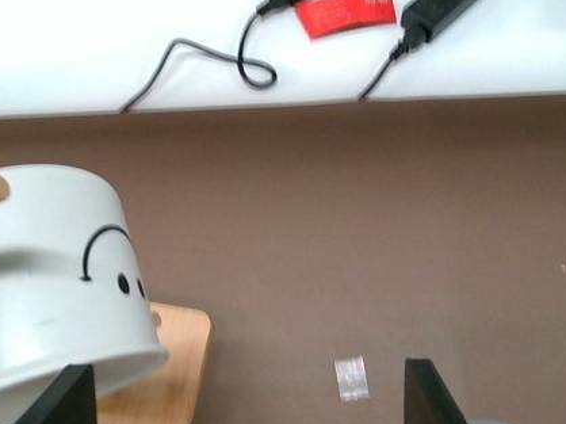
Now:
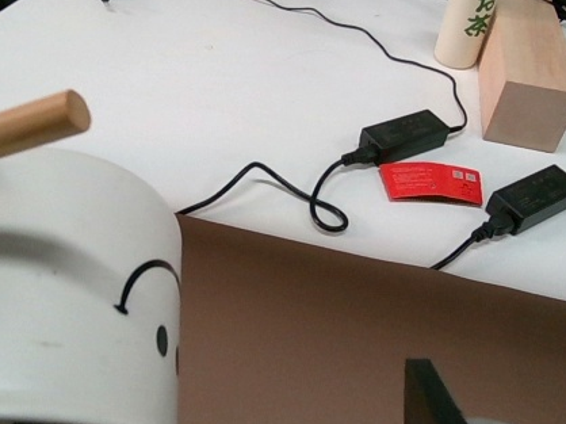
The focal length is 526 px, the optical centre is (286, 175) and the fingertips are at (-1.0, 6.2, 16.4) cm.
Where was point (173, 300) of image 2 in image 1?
[123, 249]
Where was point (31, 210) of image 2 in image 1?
out of view
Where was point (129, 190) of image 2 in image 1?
[60, 186]
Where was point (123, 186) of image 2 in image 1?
[53, 181]
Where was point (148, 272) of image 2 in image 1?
[97, 241]
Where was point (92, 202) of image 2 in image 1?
[35, 207]
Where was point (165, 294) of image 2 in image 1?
[115, 250]
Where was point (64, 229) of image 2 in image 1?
[23, 238]
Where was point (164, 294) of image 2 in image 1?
[114, 250]
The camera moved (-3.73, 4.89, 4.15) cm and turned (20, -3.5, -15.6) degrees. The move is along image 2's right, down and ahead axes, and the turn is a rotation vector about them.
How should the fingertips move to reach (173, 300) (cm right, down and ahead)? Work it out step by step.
In image 1: (123, 249)
Lens distortion: small
Corrected for the turn = (123, 249) rotated by (-20, 3.5, 15.6) degrees = (102, 399)
Disparity in y = 399 - 300 = 99 px
Pixels from centre = 399 - 175 = 224 px
Depth = (focal length * move down - pixels from centre * move ahead) / disparity = (526 * 4.89 - 224 * 4.15) / 99 = (2572.14 - 929.6) / 99 = 1642.54 / 99 = 16.6 cm
Right of the camera = (x - centre x) * depth / focal length = (173 - 286) * 16.6 / 526 = -3.6 cm
Down from the camera = (y - centre y) * depth / focal length = (300 - 175) * 16.6 / 526 = 3.9 cm
Offset = (right, down, depth) - fingertips = (-3.6, 3.9, 16.6) - (-1.0, 6.2, 16.4) = (-2.6, -2.3, 0.2) cm
Between the fingers? no
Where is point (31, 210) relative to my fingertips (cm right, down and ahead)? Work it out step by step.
In image 1: out of view, so can't triangulate
Estimated depth: about 14.5 cm
Right of the camera = (x - centre x) * depth / focal length = (31 - 286) * 14.5 / 526 = -7.0 cm
Down from the camera = (y - centre y) * depth / focal length = (210 - 175) * 14.5 / 526 = 1.0 cm
Offset = (right, down, depth) - fingertips = (-7.0, 1.0, 14.5) - (-1.0, 6.2, 16.4) = (-6.0, -5.2, -1.9) cm
Between the fingers? no
